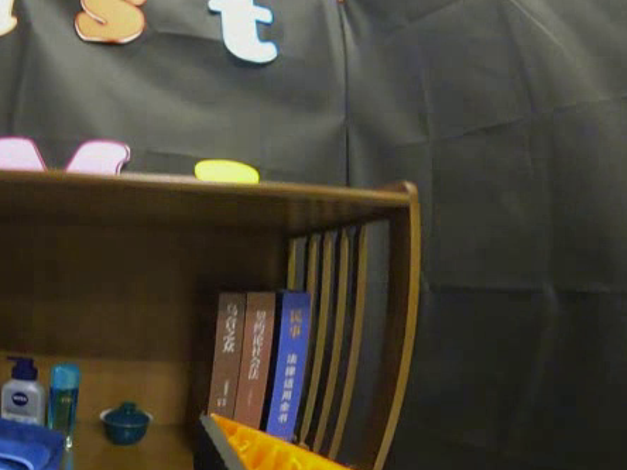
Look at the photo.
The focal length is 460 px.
Operator: The folded blue towel at pixel (0, 455) — depth? (Unit: meters)
Robot: It's roughly 0.324 m from the lens.
Operator: Distance of the folded blue towel at pixel (0, 455) relative to the small blue lidded pot at pixel (123, 425)? (Unit: meters)
Robot: Close to 0.218 m.
Operator: What's the camera's distance to the wooden cabinet at pixel (122, 271)? (Unit: meters)
Robot: The depth is 0.658 m.
Operator: Measured from the camera, is the spot at pixel (449, 264) farther than the spot at pixel (95, 438)? Yes or no?
Robot: Yes
Operator: Depth to the small blue lidded pot at pixel (123, 425), please. (Unit: meters)
Robot: 0.533 m.
Operator: Who's closer to the camera, the spot at pixel (267, 402) or the spot at pixel (148, 254)?
Robot: The spot at pixel (267, 402), I think.
